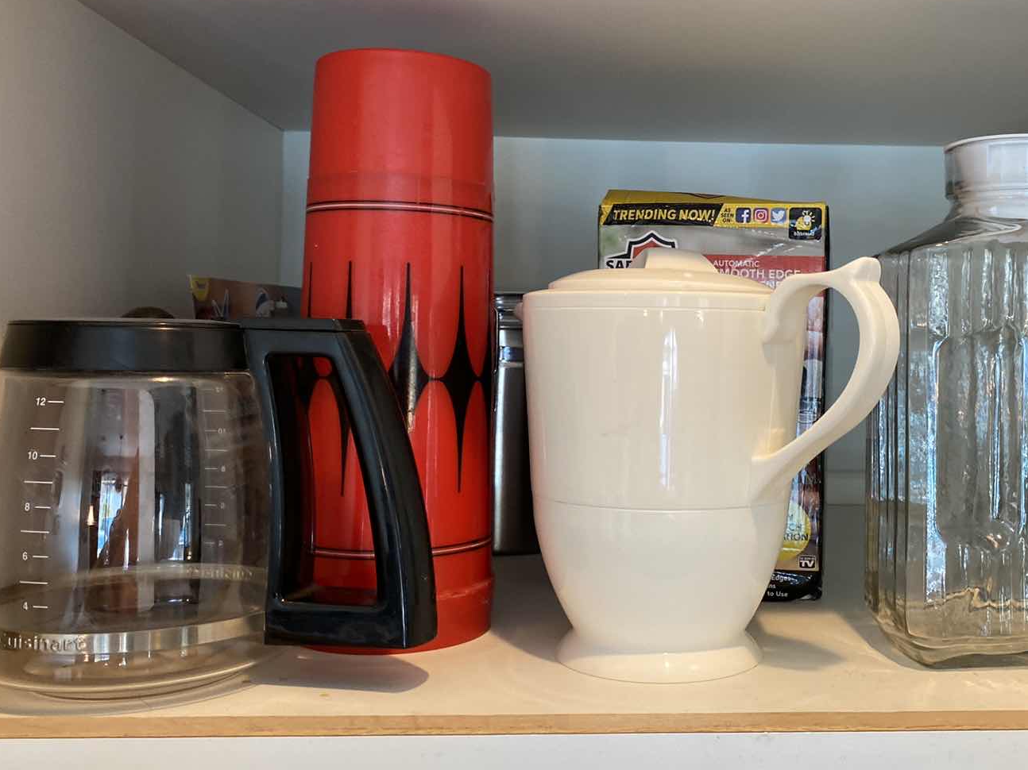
What's the as-the-crow-flies distance from the stainless steel container at [511, 435] to the white ceramic pitcher at [677, 450]? Report lengths in inches. Round it.
11
Which is farther from the spot the photo was taken from, the white ceramic pitcher at [677, 450] or the stainless steel container at [511, 435]?
stainless steel container
For this photo, is the cardboard product box at [768, 263] or the black carafe lid at [134, 346] closer to the camera?
black carafe lid
I want to know how far the red thermos at [408, 302] is from the camera. Report lengths in inches. Round it.
26
Could you estimate how far the spot at pixel [241, 629] is from the camera? Report lengths in inches. Round it.
23
How far does the spot at pixel [174, 582] lie from the point of view of this shot? Report lengths in inches. Round it.
23
For this image, determine the depth of the spot at pixel [139, 362]. Report lengths in inches. Round it.
23
Depth to the spot at pixel [433, 312], please. Report lengths in inches. Round it.
26
